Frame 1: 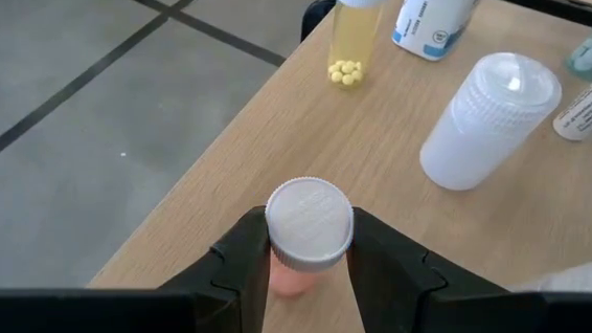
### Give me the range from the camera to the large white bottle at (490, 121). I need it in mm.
Looks like 132mm.

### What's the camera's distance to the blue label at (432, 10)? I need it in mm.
Roughly 195mm.

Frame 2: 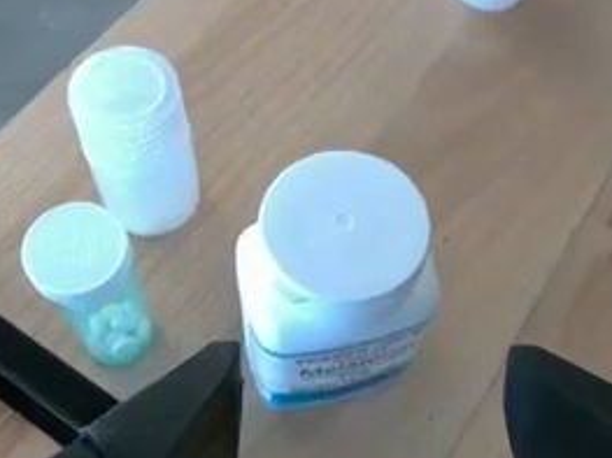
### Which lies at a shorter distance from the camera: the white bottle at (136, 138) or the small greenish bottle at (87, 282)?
The small greenish bottle, by the look of it.

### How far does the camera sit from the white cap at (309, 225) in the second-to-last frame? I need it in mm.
The white cap at (309, 225) in the second-to-last frame sits about 97mm away.

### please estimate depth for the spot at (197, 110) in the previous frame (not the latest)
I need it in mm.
About 1420mm.

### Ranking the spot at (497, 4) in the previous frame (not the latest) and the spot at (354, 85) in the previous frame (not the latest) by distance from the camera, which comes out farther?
the spot at (497, 4) in the previous frame (not the latest)

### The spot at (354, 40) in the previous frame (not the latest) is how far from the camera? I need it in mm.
Estimated at 183mm.

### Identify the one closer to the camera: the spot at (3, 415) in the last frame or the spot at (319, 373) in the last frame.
The spot at (319, 373) in the last frame, it seems.

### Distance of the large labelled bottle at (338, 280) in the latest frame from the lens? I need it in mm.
Looks like 165mm.

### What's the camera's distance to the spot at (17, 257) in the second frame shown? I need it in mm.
Estimated at 258mm.

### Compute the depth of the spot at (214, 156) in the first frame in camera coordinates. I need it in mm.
It's roughly 177mm from the lens.

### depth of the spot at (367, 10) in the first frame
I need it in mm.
166mm.

